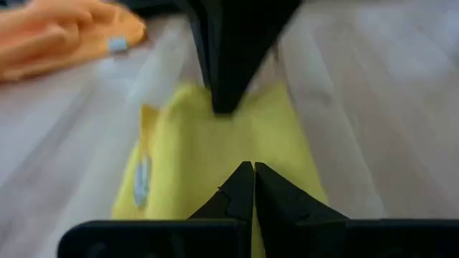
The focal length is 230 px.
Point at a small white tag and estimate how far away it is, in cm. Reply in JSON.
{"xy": [117, 42], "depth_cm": 27.3}
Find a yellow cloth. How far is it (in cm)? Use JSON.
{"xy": [198, 143], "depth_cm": 12.2}
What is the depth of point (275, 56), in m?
0.212
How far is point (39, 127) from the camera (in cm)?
19.7
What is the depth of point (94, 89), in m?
0.223
